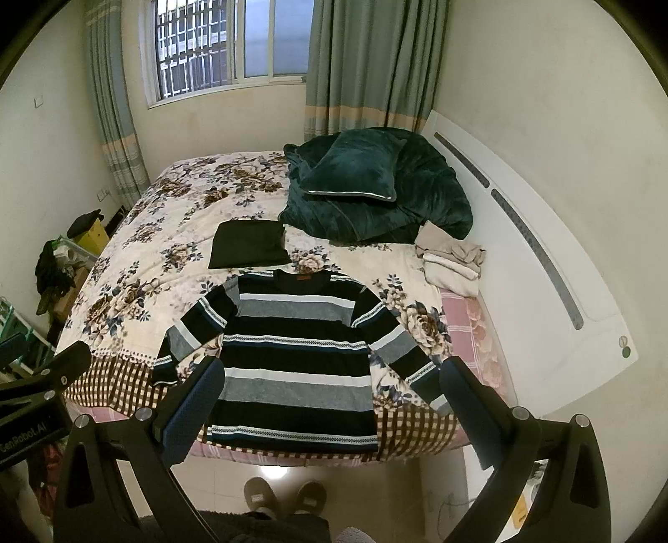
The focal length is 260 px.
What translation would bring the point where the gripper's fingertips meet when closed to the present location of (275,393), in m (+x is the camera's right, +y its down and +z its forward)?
(-0.152, 0.246, 0.494)

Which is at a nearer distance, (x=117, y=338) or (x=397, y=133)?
(x=117, y=338)

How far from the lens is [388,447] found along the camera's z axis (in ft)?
1.877

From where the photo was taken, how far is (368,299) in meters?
0.834

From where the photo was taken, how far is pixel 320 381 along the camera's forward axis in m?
0.658

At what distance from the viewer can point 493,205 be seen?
813mm

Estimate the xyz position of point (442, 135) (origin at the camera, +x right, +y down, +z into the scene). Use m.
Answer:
(0.606, -0.828, 1.138)

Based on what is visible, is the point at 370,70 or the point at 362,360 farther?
the point at 370,70

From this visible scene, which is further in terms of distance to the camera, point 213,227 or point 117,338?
point 213,227

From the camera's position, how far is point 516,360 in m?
0.676

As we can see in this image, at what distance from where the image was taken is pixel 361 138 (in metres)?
1.073

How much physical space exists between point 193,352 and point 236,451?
0.318 metres

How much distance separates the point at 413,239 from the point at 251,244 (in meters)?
0.642

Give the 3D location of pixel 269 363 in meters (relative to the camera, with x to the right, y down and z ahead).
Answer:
(-0.178, 0.214, 0.676)

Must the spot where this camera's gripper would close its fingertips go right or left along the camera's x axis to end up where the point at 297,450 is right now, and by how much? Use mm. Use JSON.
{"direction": "left", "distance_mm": 89}

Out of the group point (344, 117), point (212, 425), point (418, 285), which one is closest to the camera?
point (212, 425)

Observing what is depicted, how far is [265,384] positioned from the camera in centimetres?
63.5

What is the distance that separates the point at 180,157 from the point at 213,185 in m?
0.841

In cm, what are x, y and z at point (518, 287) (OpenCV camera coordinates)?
(62.6, 0.6, 69.5)

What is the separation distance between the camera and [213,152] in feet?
5.198

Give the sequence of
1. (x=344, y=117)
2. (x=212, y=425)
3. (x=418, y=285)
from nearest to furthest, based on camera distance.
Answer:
1. (x=212, y=425)
2. (x=418, y=285)
3. (x=344, y=117)

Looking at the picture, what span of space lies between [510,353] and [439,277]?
39.1 centimetres

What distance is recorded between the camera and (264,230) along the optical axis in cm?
97.0

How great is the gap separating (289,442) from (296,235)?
74.8cm

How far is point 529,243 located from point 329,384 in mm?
768

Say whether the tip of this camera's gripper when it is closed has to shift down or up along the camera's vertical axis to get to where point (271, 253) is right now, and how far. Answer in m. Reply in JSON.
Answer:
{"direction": "up", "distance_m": 0.155}

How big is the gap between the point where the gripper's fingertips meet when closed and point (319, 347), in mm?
610
